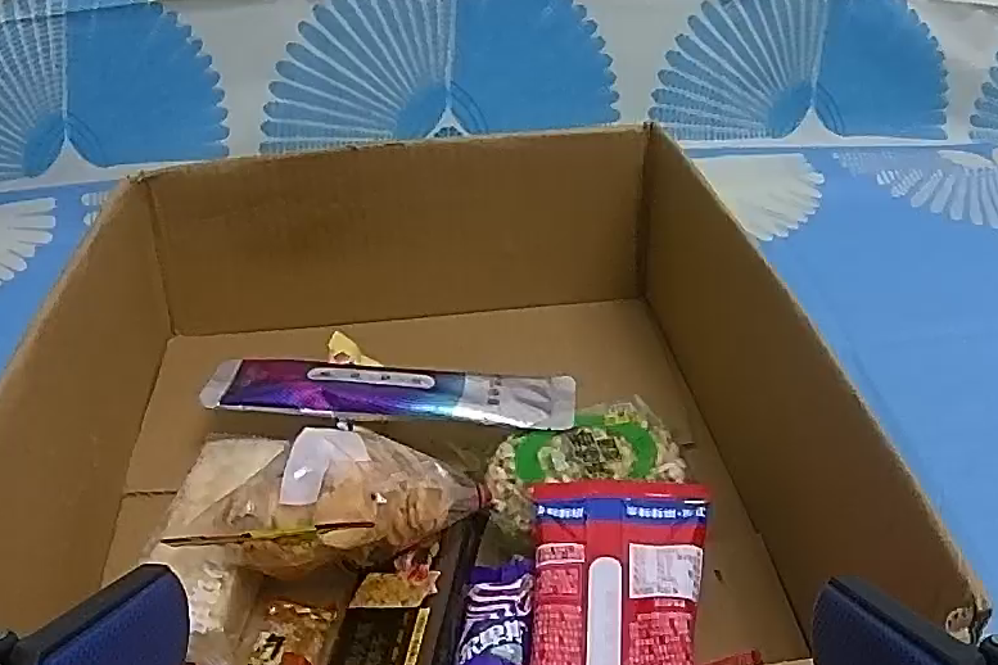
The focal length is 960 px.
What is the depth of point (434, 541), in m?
0.337
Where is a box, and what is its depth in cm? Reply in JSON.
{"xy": [585, 253], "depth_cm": 51.2}
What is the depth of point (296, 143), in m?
0.711
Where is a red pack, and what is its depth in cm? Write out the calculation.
Location: (621, 548)
Edges: (534, 587), (699, 589)
Size in the image = √((699 − 534)² + (589 − 587)²) = 165 px
Physical size ≈ 5.5 cm
Distance = focal length × physical size / size in the image = 960 × 5.5 / 165 = 32.0 cm
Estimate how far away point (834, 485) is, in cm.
28.9
